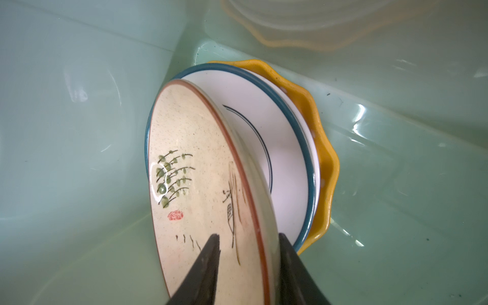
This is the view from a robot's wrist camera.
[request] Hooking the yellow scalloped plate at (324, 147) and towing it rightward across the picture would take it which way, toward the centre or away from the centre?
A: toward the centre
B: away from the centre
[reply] B
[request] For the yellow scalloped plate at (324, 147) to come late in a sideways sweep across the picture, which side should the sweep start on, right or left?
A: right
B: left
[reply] B
